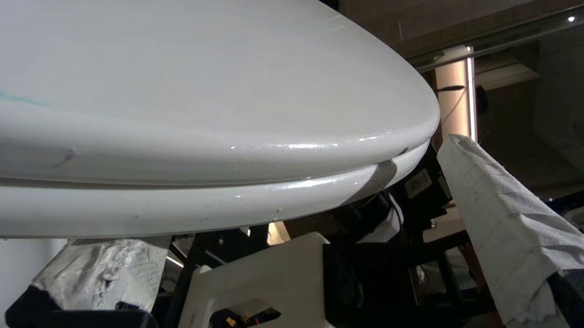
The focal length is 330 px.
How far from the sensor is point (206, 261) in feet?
1.766

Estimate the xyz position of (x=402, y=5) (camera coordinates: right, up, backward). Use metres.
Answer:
(0.546, 0.785, -1.644)

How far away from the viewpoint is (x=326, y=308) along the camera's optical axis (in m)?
0.335

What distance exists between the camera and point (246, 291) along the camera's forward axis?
0.451m

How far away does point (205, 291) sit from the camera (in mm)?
470

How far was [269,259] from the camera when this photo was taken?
1.448ft

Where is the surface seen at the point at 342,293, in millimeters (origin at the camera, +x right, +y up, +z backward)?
(51, -134, -339)

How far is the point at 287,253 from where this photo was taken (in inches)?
16.63

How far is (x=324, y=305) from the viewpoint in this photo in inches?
13.42

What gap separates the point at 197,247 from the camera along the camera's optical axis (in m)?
0.548

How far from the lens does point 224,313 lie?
0.470m
